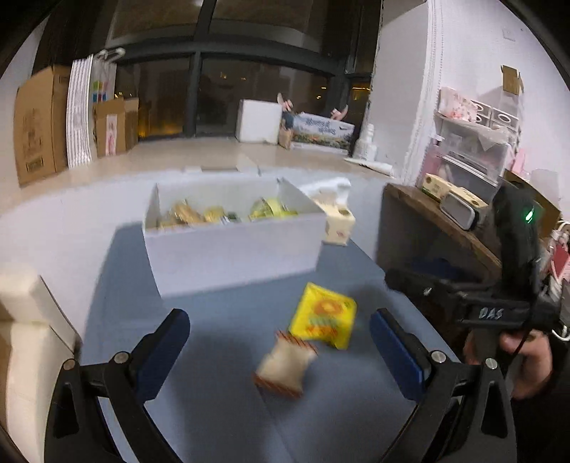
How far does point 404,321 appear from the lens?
0.335 meters

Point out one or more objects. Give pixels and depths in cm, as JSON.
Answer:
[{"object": "pale red-edged snack packet", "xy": [285, 369], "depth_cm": 23.3}, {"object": "white box", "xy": [235, 245], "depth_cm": 30.8}, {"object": "blue table", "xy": [221, 321], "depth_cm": 29.5}, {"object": "yellow snack packet", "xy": [324, 315], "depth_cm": 30.9}, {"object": "cream carton", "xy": [338, 223], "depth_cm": 47.5}]

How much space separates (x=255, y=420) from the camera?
18.6 centimetres

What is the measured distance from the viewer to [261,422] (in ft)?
0.605

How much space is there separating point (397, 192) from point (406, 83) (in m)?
0.466

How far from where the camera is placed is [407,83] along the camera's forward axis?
559mm

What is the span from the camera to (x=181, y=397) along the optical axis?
19.0 centimetres

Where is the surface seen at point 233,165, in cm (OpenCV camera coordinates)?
(-11.8, -19.9, 50.5)

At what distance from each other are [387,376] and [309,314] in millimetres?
153

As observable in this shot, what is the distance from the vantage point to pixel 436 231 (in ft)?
3.536

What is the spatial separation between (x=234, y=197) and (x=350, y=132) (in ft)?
2.296

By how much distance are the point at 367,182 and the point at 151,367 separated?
0.740 metres

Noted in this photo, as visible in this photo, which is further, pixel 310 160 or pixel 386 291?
pixel 310 160

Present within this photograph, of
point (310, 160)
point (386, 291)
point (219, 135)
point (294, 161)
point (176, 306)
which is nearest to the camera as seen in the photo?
point (176, 306)

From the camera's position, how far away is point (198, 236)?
27.4 cm

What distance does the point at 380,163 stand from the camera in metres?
0.750

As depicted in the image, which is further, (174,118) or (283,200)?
(174,118)

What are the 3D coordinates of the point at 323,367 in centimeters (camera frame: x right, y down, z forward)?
(5.6, 16.0, 25.6)
